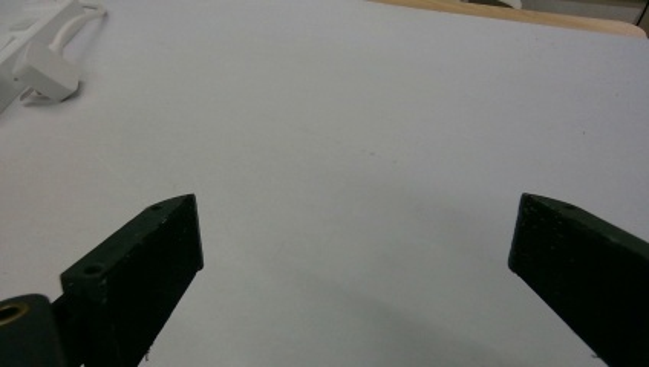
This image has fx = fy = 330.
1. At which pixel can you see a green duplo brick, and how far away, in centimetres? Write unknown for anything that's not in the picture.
unknown
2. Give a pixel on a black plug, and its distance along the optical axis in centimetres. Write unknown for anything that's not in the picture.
unknown
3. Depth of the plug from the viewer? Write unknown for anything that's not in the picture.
23.9 centimetres.
